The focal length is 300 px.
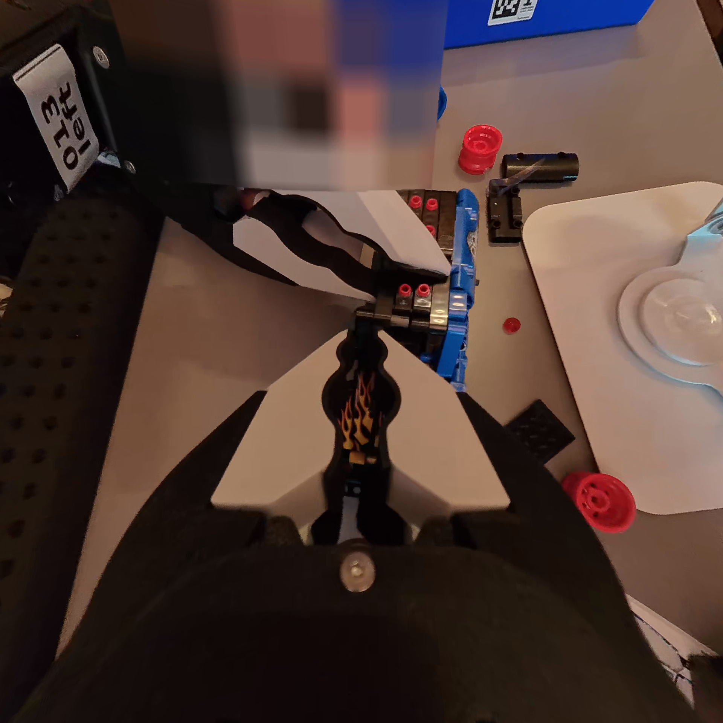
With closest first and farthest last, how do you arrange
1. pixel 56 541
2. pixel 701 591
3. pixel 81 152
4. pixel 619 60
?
pixel 81 152, pixel 701 591, pixel 56 541, pixel 619 60

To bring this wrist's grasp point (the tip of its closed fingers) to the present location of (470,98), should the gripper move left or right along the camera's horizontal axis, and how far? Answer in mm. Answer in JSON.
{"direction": "right", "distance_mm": 103}

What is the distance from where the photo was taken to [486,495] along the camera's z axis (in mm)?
65

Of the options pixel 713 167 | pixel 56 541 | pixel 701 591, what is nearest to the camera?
pixel 701 591

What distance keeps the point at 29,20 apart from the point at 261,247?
98 mm

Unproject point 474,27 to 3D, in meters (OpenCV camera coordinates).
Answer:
(0.108, -0.320, 0.291)

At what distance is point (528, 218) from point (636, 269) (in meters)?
0.086

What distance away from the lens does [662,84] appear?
0.275 meters

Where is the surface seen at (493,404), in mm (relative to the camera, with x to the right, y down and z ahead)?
(92, 30, 210)

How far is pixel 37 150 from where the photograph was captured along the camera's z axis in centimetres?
10.4

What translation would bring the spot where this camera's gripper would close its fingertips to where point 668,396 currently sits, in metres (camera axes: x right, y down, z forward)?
(0.201, 0.038, 0.047)

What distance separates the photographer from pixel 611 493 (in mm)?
177

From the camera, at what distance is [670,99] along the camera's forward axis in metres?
0.269

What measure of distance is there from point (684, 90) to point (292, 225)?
387 millimetres

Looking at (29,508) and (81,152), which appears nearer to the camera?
(81,152)

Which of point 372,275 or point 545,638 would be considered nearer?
point 545,638

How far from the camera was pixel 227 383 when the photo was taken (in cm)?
22.9

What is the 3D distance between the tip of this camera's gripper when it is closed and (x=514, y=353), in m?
0.129

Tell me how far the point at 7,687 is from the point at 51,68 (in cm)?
30.5

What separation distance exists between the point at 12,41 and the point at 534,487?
19.8cm

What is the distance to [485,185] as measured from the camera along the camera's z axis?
26.1 centimetres

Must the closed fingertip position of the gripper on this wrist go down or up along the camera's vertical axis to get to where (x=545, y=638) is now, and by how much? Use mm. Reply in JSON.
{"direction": "down", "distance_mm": 54}

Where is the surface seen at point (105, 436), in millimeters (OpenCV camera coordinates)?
(-186, 55, 221)

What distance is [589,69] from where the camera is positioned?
287mm

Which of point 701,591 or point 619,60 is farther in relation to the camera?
point 619,60

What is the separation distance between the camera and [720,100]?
26.4cm

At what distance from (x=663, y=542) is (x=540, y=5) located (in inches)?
17.52
